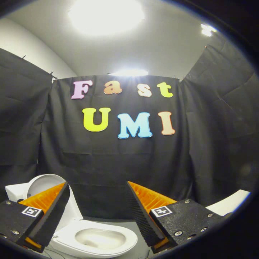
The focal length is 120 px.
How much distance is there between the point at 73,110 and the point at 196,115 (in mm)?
1459

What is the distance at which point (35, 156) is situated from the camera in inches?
37.75

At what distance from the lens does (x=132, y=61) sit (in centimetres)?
237.8

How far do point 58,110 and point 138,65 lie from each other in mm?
2326

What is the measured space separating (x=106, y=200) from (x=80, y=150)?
0.714 metres

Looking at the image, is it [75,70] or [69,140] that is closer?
[69,140]

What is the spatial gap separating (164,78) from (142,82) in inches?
15.07

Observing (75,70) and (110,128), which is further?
(75,70)

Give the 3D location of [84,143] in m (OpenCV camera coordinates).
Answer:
(-0.484, 0.175, 1.191)

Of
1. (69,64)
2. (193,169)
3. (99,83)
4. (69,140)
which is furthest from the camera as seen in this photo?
(69,64)

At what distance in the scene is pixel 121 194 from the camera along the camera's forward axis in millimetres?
1050

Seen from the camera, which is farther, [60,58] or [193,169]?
[60,58]

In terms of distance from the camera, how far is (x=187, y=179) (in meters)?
1.022

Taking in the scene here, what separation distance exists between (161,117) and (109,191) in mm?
1093

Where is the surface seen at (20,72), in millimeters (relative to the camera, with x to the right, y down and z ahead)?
(-1215, -827, 730)

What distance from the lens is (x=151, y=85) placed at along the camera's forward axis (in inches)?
59.23

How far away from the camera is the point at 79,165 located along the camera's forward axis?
3.656 ft

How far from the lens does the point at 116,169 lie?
1135 mm

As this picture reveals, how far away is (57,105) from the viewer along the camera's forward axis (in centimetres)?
125.3

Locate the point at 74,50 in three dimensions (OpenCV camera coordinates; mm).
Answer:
(-1074, -2119, 1805)

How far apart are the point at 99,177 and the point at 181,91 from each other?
1.602 m

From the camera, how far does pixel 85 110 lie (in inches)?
52.28

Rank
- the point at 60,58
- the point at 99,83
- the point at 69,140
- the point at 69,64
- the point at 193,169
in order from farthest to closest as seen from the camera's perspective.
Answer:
the point at 69,64, the point at 60,58, the point at 99,83, the point at 69,140, the point at 193,169
